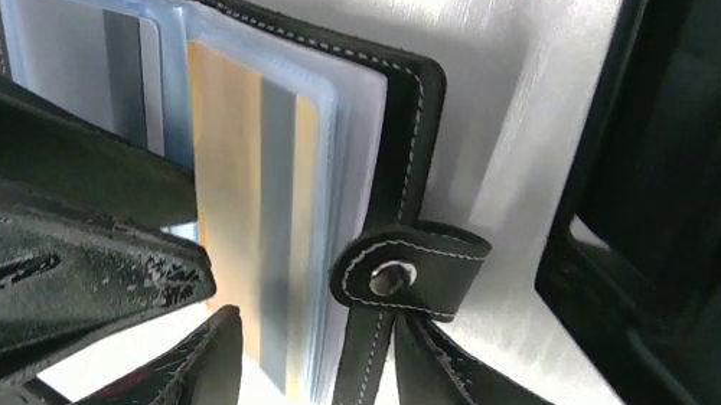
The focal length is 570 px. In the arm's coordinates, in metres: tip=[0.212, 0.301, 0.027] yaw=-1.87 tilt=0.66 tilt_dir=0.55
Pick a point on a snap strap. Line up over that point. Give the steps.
Snap strap: pixel (408, 276)
Spot straight below the gripper: (327, 308)
Error right in the picture ≈ 0.026 m
Error up in the picture ≈ 0.022 m
Picture right, in the arm's axes = (cos(yaw), sin(yaw)) = (cos(-1.87), sin(-1.87)) = (-0.295, -0.956)
Picture up, in the arm's axes = (-sin(yaw), cos(yaw)) = (0.956, -0.295)
Move = error right × picture right + error up × picture up = 0.026 × (-0.295, -0.956) + 0.022 × (0.956, -0.295) = (0.013, -0.031) m
Goal = tip + move = (0.212, 0.301) + (0.013, -0.031) = (0.225, 0.270) m
Distance to move = √(0.013² + (-0.031)²) = 0.034 m
Lined up before moving (within 0.02 m)? 0.034 ≥ 0.02, so no
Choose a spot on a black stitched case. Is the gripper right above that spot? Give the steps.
Black stitched case: pixel (416, 105)
Spot straight below the gripper: (327, 308)
Error right in the picture ≈ 0.021 m
Error up in the picture ≈ 0.058 m
Picture right, in the arm's axes = (cos(yaw), sin(yaw)) = (cos(-1.87), sin(-1.87)) = (-0.295, -0.956)
Picture up, in the arm's axes = (-sin(yaw), cos(yaw)) = (0.956, -0.295)
Move = error right × picture right + error up × picture up = 0.021 × (-0.295, -0.956) + 0.058 × (0.956, -0.295) = (0.049, -0.037) m
Goal = tip + move = (0.212, 0.301) + (0.049, -0.037) = (0.261, 0.264) m
Distance to move = √(0.049² + (-0.037)²) = 0.061 m
Lined up (within 0.02 m)? 0.061 ≥ 0.02, so no
